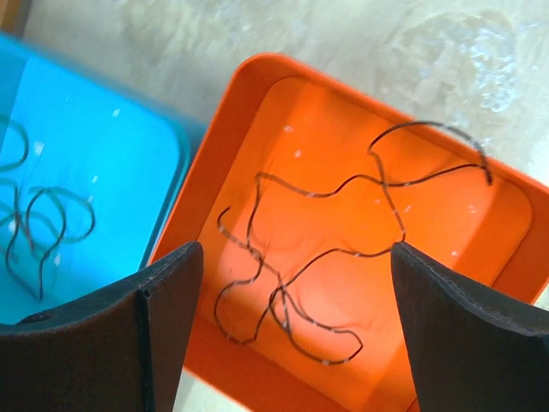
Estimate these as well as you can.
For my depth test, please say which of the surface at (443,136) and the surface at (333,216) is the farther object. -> surface at (333,216)
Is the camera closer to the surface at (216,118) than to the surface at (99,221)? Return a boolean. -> True
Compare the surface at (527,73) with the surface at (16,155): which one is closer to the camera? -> surface at (527,73)
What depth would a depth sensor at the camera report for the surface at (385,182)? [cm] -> 23.0
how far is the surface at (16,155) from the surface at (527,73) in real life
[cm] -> 37.0
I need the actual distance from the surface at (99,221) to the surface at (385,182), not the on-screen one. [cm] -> 21.7
